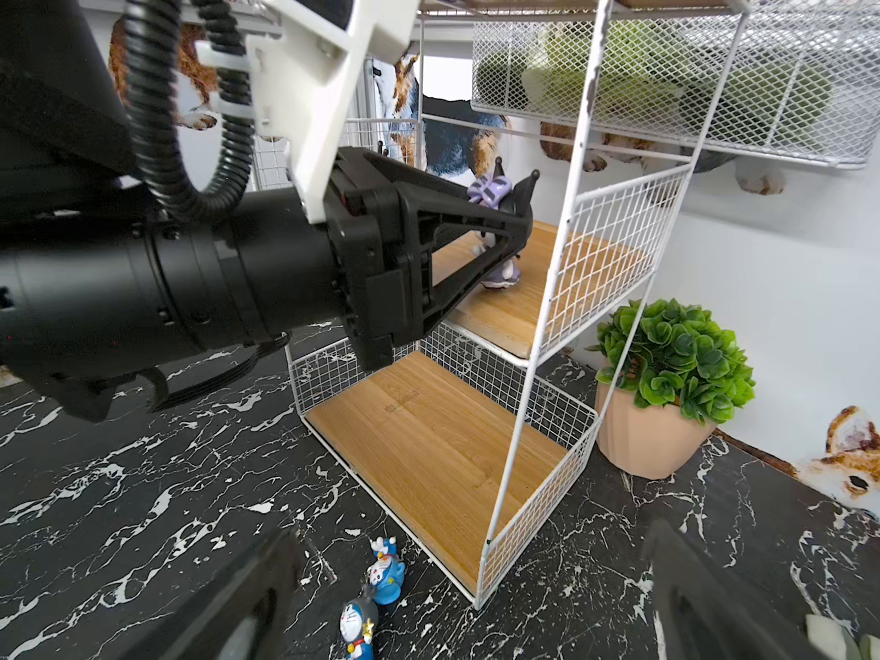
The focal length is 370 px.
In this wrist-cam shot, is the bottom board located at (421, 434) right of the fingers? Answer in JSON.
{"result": false}

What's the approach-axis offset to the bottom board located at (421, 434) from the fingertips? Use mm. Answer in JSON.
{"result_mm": 292}

